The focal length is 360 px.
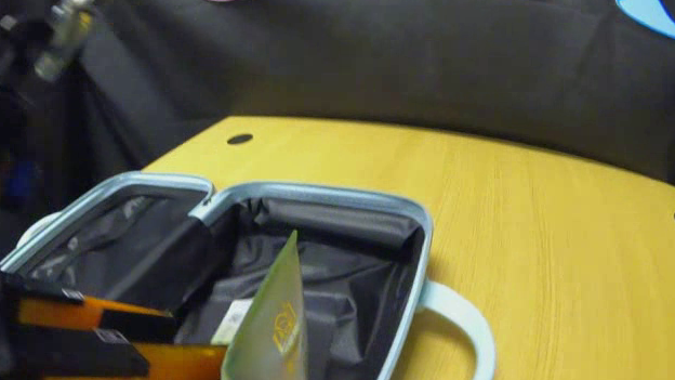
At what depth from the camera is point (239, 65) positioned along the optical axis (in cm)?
66.8

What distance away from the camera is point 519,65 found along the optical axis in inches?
20.11

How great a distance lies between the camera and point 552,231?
0.400 meters

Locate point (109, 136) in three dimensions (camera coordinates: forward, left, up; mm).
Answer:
(740, 564, 181)

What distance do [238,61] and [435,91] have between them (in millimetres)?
393

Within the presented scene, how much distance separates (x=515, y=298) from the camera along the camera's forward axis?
0.312 meters

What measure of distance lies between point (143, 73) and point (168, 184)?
0.489m

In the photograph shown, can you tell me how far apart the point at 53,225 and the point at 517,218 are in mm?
628

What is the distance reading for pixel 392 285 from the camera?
33.2 cm

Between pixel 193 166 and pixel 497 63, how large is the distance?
1.949 feet

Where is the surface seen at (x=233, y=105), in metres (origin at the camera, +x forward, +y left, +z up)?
(0.739, 0.224, 0.223)

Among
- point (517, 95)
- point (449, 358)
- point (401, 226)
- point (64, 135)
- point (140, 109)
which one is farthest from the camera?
point (140, 109)

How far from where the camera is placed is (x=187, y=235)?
0.315 meters

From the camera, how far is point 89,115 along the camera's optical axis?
27.24 inches

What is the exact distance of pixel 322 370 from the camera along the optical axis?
0.832 ft

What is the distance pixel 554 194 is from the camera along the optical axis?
0.476m

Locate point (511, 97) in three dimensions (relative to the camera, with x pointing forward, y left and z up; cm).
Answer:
(55.4, -31.8, 19.8)

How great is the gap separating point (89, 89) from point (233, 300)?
0.769m

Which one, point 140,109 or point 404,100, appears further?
point 140,109

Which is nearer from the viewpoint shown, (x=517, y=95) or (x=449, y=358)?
(x=449, y=358)

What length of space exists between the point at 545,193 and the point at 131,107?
907 millimetres

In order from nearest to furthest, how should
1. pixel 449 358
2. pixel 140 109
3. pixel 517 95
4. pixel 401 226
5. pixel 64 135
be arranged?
pixel 449 358 < pixel 401 226 < pixel 517 95 < pixel 64 135 < pixel 140 109

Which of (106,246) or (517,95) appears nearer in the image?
(106,246)
